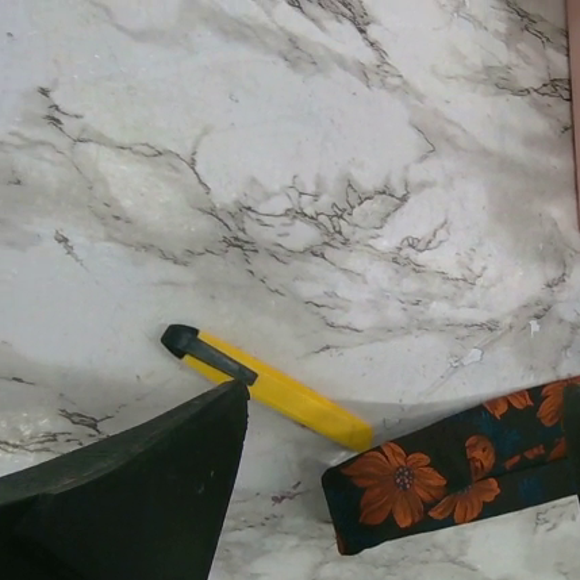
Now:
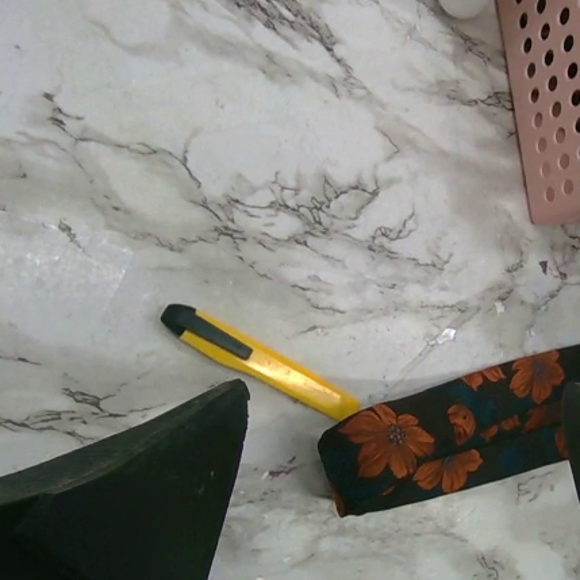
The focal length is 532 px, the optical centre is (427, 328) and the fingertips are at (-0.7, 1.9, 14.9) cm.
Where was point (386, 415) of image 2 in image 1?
[395, 455]
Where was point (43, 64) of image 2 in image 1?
[39, 54]
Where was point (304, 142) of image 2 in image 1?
[327, 141]
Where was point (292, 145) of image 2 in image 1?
[314, 144]
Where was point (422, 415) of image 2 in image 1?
[436, 451]
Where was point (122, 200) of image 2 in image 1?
[123, 208]
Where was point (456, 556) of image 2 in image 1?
out of view
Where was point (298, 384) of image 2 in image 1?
[306, 409]
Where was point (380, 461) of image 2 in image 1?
[384, 508]
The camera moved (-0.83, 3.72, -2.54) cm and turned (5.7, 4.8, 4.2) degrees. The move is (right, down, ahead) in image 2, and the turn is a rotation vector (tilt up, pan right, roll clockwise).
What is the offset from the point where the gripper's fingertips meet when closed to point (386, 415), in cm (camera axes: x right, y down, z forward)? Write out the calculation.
Same point in image 1: (395, 455)
Lens distortion: small
Without the rotation = (395, 455) rotated by (-5.7, -4.8, -4.2) degrees = (360, 518)
Shift in y = 518 - 415 = 103 px
Pixels from centre = 518 - 328 = 190 px
Depth = (focal length * move down - pixels from centre * move ahead) / shift = (532 * 3.72 - 190 * (-2.54)) / 103 = (1979.04 - (-482.6)) / 103 = 2461.64 / 103 = 23.9 cm
Right of the camera = (x - centre x) * depth / focal length = (386 - 427) * 23.9 / 532 = -1.8 cm
Down from the camera = (y - centre y) * depth / focal length = (415 - 328) * 23.9 / 532 = 3.9 cm
Offset = (right, down, depth) - fingertips = (-1.8, 3.9, 23.9) - (-0.7, 1.9, 14.9) = (-1.1, 2.0, 9.0) cm
Between the fingers? no
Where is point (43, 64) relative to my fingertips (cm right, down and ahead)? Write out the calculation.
Same point in image 1: (39, 54)
Lens distortion: small
Without the rotation = (39, 54) rotated by (-5.7, -4.8, -4.2) degrees = (-33, 133)
Shift in x = -33 - 43 = -76 px
Pixels from centre = -33 - 427 = -460 px
Depth = (focal length * move right - pixels from centre * move ahead) / shift = (532 * (-0.83) - (-460) * (-2.54)) / (-76) = (-441.56 - 1168.4) / (-76) = -1609.96 / (-76) = 21.2 cm
Right of the camera ~ -15.5 cm
Down from the camera ~ -10.7 cm
Offset = (right, down, depth) - fingertips = (-15.5, -10.7, 21.2) - (-0.7, 1.9, 14.9) = (-14.8, -12.6, 6.3) cm
Between the fingers? no
